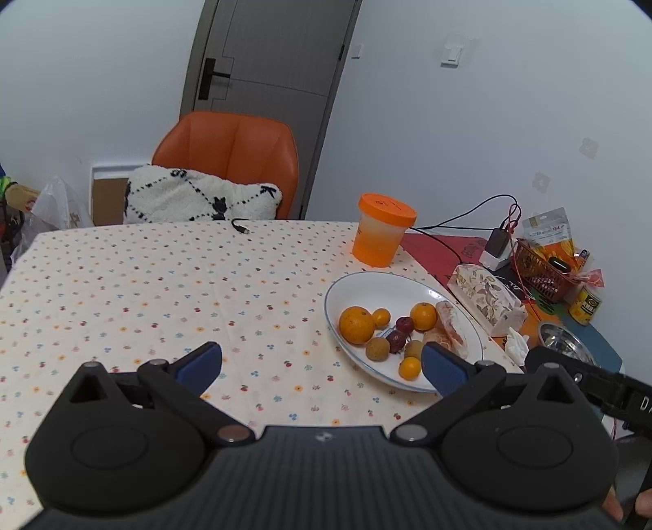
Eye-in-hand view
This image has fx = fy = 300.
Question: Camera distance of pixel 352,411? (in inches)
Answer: 10.7

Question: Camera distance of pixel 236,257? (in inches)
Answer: 17.8

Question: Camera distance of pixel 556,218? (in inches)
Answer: 25.5

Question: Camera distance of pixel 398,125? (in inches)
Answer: 49.5

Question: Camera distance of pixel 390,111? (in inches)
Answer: 50.4

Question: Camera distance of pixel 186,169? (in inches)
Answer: 34.2

